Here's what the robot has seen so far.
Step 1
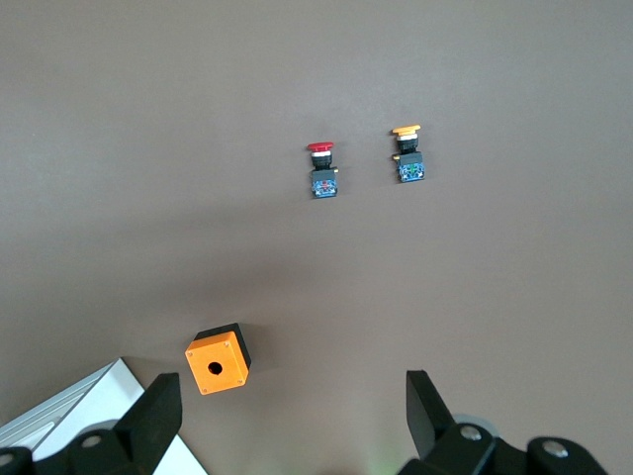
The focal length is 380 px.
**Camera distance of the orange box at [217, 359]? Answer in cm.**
about 57.4 centimeters

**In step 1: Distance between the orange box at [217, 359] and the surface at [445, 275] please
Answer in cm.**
about 37.6 centimeters

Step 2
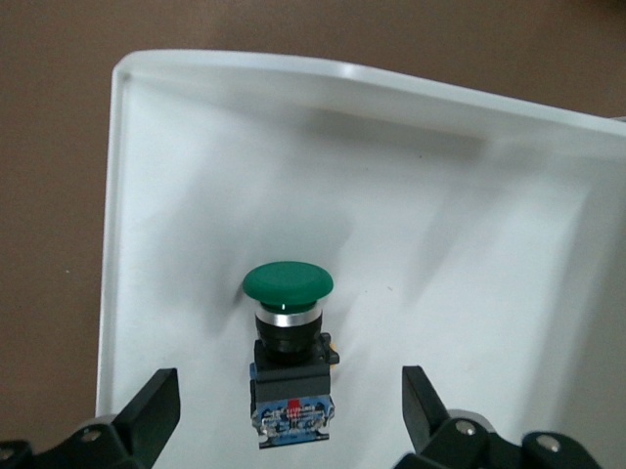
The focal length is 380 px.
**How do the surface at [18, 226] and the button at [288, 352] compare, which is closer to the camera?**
the button at [288, 352]

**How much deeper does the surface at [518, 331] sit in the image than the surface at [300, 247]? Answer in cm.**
about 3.6 centimeters

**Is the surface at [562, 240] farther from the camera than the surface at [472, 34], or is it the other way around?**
the surface at [472, 34]

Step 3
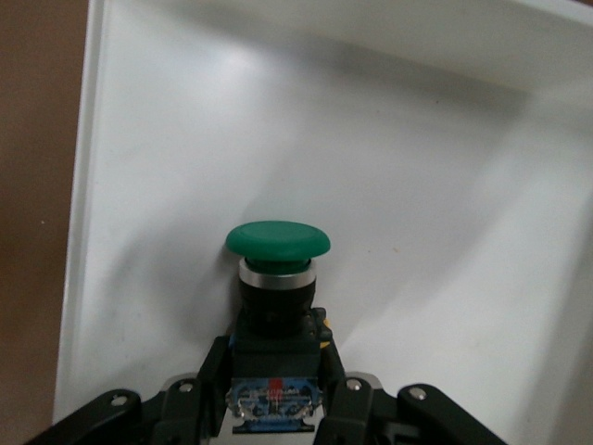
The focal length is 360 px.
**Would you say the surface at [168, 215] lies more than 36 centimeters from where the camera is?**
no

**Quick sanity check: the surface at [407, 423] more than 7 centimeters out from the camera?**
yes

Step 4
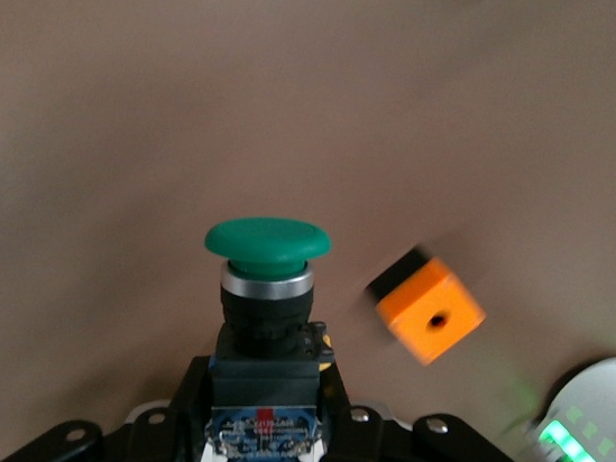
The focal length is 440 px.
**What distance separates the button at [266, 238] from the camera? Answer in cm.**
about 13.1 centimeters

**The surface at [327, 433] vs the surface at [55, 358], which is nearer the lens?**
the surface at [327, 433]

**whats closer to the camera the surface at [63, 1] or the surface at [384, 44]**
the surface at [63, 1]

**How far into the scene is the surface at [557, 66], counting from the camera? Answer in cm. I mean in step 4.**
about 40.6 centimeters

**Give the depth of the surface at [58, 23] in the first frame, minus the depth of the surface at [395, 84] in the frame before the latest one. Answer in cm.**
38.0 centimeters

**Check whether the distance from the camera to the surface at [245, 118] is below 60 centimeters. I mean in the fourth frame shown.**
yes

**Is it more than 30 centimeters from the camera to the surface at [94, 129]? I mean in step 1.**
yes

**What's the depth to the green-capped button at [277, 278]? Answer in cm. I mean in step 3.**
about 12.5 centimeters

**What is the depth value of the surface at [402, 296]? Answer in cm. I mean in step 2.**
about 19.7 centimeters

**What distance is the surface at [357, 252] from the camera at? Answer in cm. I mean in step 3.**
about 16.1 centimeters

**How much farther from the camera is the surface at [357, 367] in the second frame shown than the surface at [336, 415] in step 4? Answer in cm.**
8.2 centimeters

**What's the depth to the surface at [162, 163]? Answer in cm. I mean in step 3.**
about 14.0 centimeters

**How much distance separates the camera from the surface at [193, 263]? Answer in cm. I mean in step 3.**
about 15.1 centimeters

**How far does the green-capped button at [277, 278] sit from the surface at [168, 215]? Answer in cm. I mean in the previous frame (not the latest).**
about 5.4 centimeters

